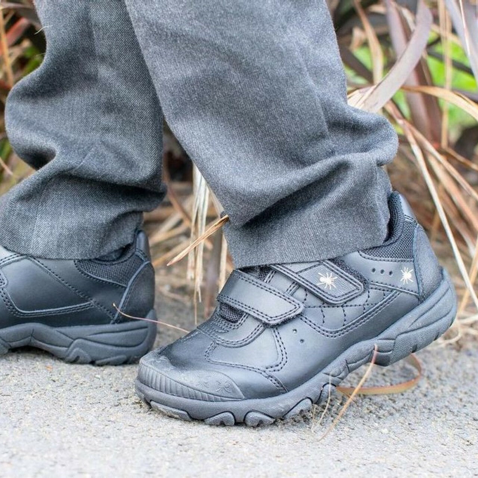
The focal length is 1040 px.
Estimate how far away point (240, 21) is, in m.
0.601
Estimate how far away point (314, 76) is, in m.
0.626
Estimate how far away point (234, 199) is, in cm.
62.5
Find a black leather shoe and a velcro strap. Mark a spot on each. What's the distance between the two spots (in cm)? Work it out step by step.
Black leather shoe: at (303, 331), depth ≈ 64.2 cm
Velcro strap: at (323, 281), depth ≈ 64.2 cm
Gap in the image plane ≈ 3.4 cm
Depth gap = 64.2 - 64.2 = 0.0 cm
Straight-line distance = √(gap in the image plane² + depth gap²) = √(3.4² + 0.0²) = 3.4 cm
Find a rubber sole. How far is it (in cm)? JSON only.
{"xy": [331, 376], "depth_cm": 64.8}
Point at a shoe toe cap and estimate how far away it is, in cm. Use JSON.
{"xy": [185, 378], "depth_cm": 63.1}
